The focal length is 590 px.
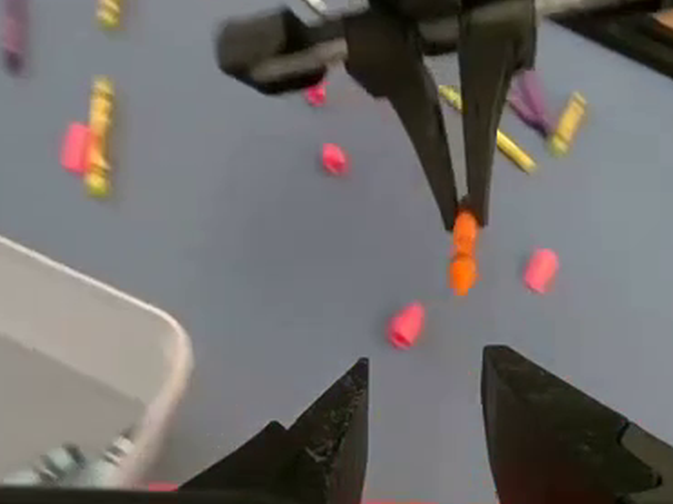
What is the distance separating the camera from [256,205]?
32.7cm

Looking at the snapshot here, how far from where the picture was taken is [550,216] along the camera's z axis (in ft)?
1.25

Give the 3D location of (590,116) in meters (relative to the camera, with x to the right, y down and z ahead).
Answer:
(0.206, -0.109, 0.471)

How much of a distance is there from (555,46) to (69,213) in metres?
0.44

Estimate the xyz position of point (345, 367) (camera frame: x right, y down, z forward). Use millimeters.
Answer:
(4, 55, 278)

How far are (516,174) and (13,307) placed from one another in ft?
1.02

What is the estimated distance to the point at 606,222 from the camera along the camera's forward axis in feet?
1.29

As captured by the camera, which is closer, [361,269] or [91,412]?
[91,412]

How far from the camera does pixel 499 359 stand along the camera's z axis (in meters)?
0.10

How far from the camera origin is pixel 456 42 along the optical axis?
0.24 metres

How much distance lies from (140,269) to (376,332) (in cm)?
11.9

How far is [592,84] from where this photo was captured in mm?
502

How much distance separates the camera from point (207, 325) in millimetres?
274

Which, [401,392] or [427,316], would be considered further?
[427,316]

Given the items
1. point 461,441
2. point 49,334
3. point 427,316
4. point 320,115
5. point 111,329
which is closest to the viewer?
point 111,329

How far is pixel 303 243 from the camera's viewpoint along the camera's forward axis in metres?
0.32

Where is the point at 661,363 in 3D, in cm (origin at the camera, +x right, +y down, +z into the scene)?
(18.7, 6.4, 32.7)

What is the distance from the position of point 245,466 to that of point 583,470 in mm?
37

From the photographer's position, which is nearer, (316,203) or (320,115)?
(316,203)

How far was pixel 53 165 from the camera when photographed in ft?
1.02

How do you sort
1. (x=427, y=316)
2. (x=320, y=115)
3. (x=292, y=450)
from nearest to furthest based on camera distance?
(x=292, y=450) → (x=427, y=316) → (x=320, y=115)

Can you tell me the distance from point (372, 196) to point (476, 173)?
128 mm

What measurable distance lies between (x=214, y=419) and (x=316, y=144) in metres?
0.19
